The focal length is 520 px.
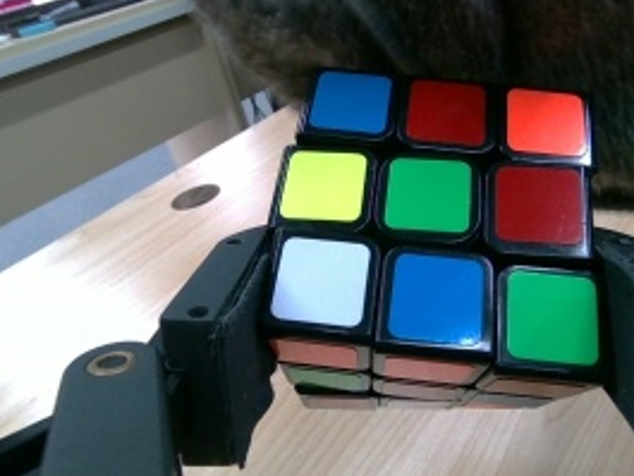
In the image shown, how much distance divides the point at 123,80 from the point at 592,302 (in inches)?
70.51

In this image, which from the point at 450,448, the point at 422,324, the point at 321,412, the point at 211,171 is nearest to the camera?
the point at 422,324

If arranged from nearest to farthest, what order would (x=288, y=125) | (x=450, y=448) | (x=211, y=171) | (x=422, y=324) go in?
(x=422, y=324), (x=450, y=448), (x=211, y=171), (x=288, y=125)

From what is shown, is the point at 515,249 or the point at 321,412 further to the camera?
the point at 321,412

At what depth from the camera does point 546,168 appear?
9.3cm

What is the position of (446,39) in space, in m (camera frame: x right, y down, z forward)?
(0.029, -0.044, 0.113)

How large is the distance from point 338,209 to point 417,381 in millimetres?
35

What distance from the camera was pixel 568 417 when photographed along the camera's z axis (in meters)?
0.216

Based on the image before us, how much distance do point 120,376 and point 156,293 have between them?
336 millimetres

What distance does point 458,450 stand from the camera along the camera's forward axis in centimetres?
21.8

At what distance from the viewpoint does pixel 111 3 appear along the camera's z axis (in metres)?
1.878

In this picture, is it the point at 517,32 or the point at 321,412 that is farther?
the point at 321,412

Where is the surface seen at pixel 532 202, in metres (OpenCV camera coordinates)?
(0.039, -0.007, 0.091)

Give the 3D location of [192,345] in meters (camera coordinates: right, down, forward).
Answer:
(-0.017, 0.015, 0.074)

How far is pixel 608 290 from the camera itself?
0.275ft

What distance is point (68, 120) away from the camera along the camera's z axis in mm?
1578

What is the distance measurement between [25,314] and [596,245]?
428 mm

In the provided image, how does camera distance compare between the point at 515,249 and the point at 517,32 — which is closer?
the point at 515,249

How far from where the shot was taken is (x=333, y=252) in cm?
9.2

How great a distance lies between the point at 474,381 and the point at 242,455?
0.135 ft

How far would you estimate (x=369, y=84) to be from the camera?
10.6 cm

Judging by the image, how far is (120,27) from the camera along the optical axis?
163.7cm
